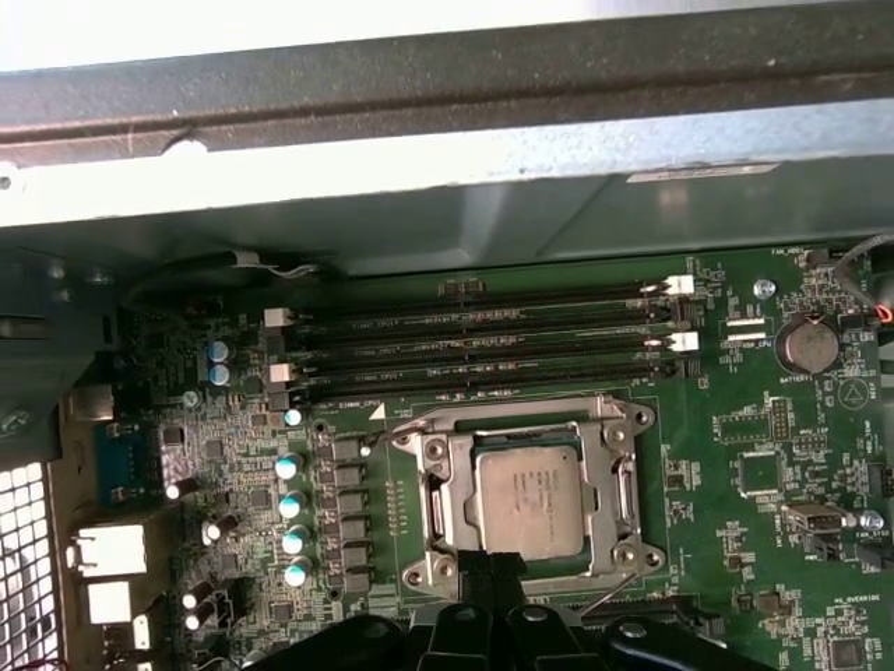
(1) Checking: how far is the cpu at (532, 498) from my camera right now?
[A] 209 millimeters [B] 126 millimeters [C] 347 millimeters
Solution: A
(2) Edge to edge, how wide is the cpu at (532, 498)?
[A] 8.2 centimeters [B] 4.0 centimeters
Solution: B
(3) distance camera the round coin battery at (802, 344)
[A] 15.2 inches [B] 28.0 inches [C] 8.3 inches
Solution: C
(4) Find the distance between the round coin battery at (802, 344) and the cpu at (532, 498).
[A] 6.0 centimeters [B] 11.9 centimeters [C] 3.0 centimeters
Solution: B
